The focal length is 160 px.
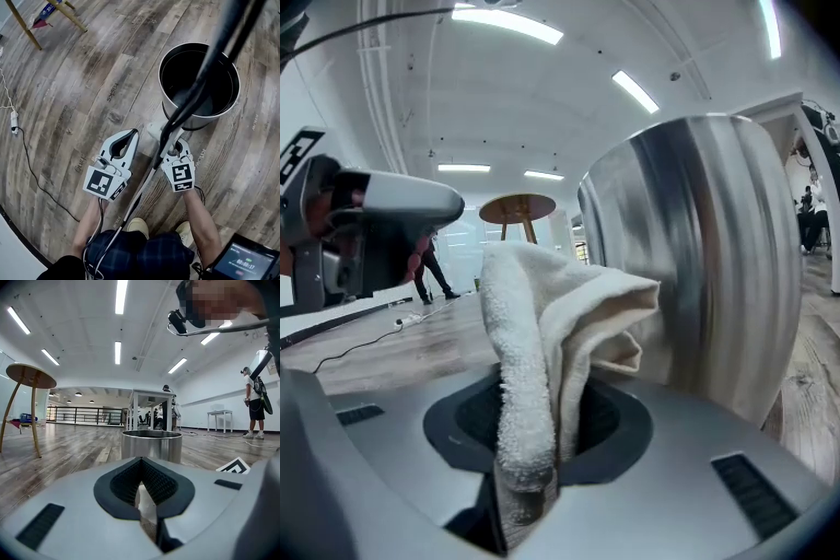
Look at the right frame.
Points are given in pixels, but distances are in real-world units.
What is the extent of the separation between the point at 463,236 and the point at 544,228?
2.703 metres

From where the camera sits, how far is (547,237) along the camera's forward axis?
5693 millimetres

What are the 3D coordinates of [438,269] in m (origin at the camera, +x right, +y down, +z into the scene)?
(-1.757, -0.158, 2.018)

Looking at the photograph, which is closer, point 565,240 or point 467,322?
point 467,322

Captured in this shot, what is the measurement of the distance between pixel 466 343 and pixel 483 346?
3.28 inches

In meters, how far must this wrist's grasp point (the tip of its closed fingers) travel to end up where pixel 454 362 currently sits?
0.399

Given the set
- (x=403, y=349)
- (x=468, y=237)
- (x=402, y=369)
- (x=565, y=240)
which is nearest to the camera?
(x=402, y=369)

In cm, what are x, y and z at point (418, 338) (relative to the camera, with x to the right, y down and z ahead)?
(-61.0, 25.8, 54.5)

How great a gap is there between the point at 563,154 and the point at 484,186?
260.5 centimetres

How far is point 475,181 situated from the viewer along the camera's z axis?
4055 millimetres

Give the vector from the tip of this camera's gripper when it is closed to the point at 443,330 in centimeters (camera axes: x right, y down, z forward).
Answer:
(-52.3, 18.8, 54.4)

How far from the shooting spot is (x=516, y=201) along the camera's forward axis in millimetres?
1037

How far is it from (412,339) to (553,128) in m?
4.921

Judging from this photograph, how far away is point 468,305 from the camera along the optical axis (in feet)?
4.505

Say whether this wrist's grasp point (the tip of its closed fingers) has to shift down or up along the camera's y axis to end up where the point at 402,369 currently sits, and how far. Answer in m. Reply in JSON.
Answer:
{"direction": "down", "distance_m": 0.194}

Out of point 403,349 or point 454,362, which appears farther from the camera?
point 403,349

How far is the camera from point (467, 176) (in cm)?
388.2

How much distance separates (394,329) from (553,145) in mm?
5266

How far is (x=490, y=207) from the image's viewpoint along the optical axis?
1.064 meters

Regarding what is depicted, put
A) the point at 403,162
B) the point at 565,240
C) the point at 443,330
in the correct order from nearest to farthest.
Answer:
the point at 443,330 < the point at 403,162 < the point at 565,240

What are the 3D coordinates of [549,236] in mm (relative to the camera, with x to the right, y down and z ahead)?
(-349, -1568, 5745)

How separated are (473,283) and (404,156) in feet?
12.156

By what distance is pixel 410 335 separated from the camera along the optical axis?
1.935ft

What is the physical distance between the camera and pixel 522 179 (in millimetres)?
4846

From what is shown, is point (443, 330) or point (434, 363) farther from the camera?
point (443, 330)

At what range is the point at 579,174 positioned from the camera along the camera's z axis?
5413 millimetres
